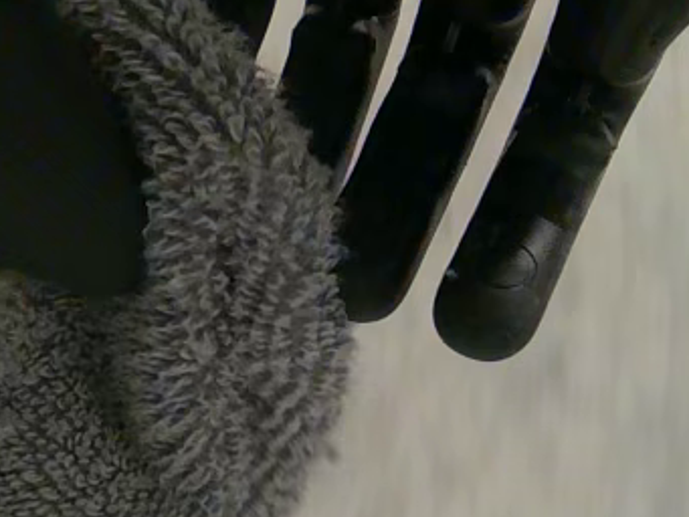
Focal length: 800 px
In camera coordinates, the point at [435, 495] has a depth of 22 inches.
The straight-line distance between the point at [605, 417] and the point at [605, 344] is 2 inches.
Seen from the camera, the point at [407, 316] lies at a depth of 24 inches.
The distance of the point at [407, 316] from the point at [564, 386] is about 5 inches.
